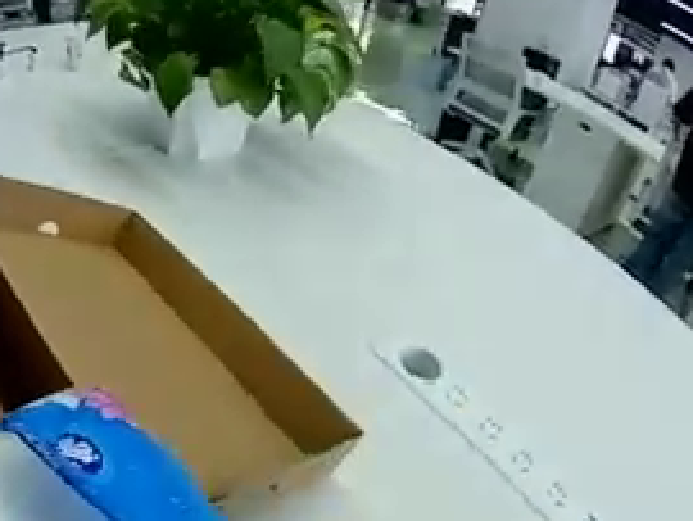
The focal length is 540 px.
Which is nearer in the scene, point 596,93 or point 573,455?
point 573,455

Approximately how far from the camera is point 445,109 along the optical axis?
11.293 ft

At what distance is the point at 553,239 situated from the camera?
0.86 metres

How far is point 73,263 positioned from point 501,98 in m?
3.12

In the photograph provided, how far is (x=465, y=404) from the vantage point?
0.46 meters

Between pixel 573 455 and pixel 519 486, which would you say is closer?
pixel 519 486

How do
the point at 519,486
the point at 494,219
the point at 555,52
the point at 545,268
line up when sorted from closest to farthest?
the point at 519,486 → the point at 545,268 → the point at 494,219 → the point at 555,52

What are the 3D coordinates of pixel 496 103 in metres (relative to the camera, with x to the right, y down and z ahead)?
(0.939, -0.965, 3.128)

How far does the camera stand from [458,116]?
3.40 metres

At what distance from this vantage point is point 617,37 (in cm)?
504.5

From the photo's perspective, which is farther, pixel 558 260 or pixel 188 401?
pixel 558 260

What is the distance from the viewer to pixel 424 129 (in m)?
3.99

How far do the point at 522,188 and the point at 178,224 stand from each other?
292.2 cm

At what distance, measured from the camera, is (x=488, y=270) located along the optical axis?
2.271 feet

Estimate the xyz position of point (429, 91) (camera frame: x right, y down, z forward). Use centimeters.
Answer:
(75.1, -143.7, 441.6)

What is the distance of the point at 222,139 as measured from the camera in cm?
74.0

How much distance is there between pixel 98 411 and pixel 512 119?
127.70 inches

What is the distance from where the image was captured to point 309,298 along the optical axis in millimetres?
524

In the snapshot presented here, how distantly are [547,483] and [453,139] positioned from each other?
345.1 centimetres

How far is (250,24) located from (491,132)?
284.3cm

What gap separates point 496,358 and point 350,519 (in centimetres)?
26.4

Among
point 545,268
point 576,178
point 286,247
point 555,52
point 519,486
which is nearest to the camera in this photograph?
point 519,486

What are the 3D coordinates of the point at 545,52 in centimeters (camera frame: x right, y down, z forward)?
(203.3, -208.4, 483.0)
